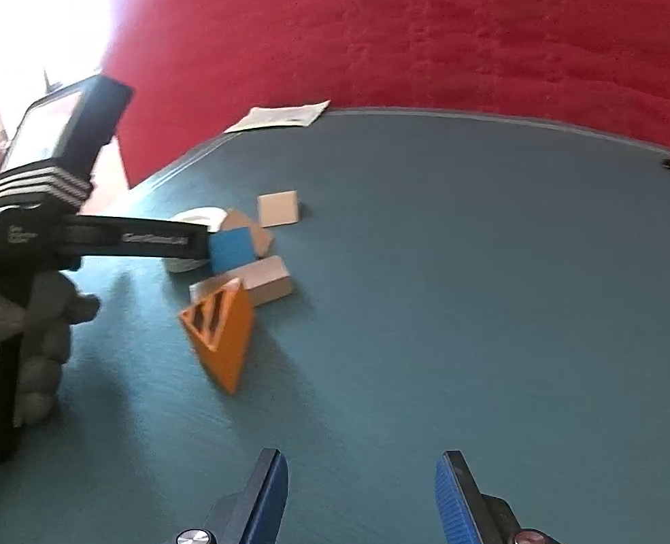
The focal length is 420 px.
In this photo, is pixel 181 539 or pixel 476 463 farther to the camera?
pixel 476 463

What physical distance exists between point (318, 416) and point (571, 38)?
60.2 cm

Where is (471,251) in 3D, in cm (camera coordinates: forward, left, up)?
(26.7, -8.9, 1.5)

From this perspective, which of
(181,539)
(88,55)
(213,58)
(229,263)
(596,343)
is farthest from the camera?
(88,55)

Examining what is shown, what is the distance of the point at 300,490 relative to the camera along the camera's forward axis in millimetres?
146

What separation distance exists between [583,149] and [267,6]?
1.800 feet

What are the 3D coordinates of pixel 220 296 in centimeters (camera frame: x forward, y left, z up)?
(21.2, 6.0, -1.2)

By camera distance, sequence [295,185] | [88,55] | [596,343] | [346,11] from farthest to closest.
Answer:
[88,55]
[346,11]
[295,185]
[596,343]

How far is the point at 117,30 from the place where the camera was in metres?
0.761

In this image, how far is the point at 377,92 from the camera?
630 millimetres

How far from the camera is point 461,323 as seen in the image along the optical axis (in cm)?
21.2

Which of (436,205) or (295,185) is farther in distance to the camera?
(295,185)

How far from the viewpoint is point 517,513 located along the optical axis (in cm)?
12.3

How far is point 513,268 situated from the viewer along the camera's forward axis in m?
0.246

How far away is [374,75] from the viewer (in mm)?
617

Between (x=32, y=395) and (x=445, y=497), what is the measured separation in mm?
214

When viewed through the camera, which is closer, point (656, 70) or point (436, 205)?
point (436, 205)

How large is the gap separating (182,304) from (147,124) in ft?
2.547

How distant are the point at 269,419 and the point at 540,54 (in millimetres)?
597

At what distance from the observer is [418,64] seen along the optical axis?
58.2 cm

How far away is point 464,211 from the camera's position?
0.315m

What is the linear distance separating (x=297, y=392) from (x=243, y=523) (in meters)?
0.113

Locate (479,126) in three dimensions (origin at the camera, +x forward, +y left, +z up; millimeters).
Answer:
(503, -183, 196)
